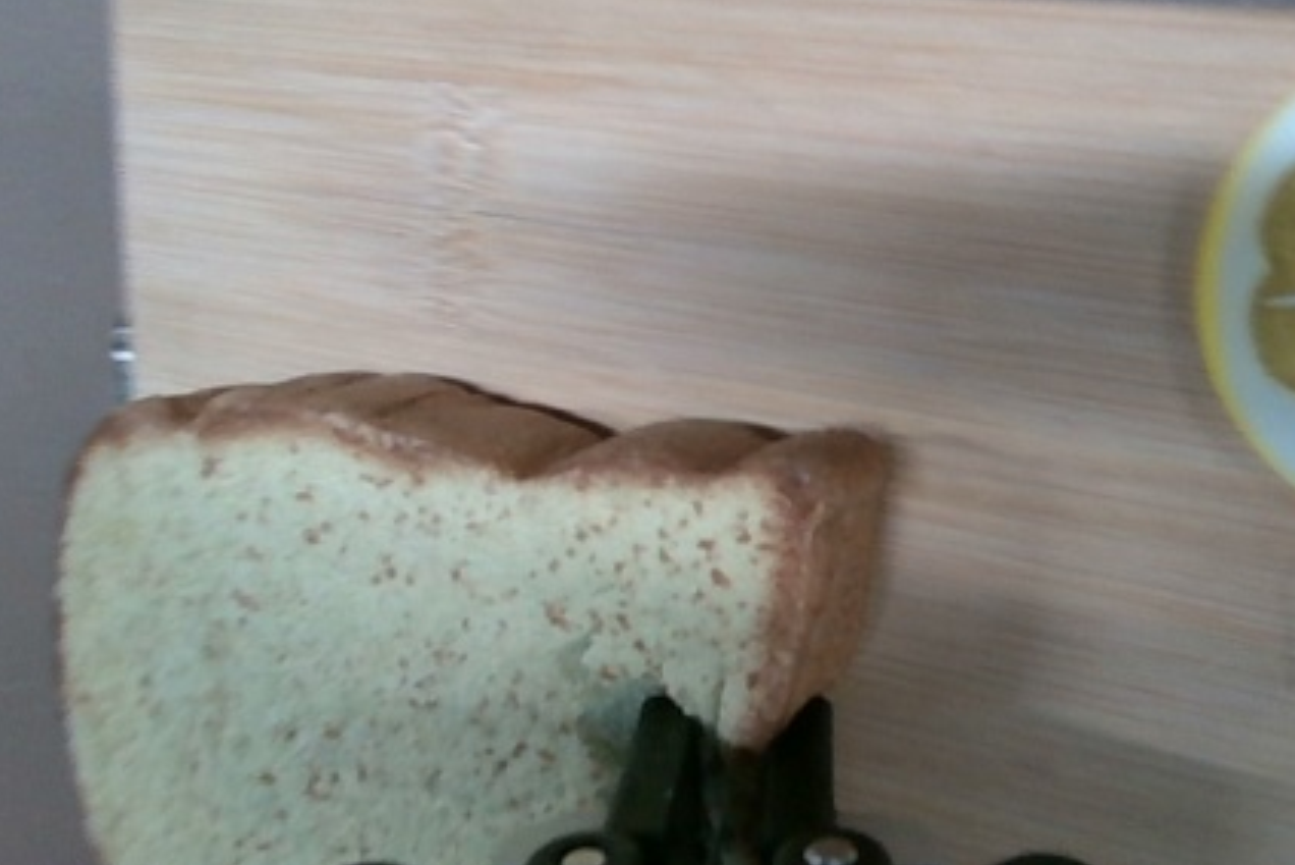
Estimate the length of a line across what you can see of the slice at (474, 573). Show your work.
Real size ≈ 6.6 cm
Edge pixels: (448, 382), (512, 839)
Size in pixels = √((512 − 448)² + (839 − 382)²) = 461 px
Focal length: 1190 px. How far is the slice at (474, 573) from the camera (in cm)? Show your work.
Depth = focal length × real size / size in pixels = 1190 × 6.6 / 461 = 17.0 cm
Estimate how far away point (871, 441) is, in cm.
15.9
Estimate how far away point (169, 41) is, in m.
0.191
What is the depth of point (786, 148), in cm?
15.8
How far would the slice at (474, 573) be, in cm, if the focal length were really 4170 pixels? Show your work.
Depth = focal length × real size / size in pixels = 4170 × 6.6 / 461 = 59.7 cm
